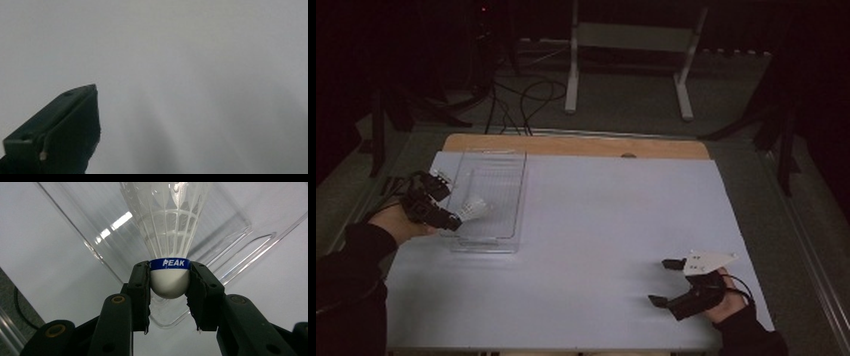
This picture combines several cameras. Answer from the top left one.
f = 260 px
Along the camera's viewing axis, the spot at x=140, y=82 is 17.4 centimetres out.
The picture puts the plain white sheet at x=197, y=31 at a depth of 19.2 centimetres.
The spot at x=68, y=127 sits 7.5 centimetres from the camera.
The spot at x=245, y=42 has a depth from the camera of 17.9 centimetres.
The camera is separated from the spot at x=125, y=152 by 14.9 centimetres.
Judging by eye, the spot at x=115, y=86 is 17.6 centimetres from the camera.
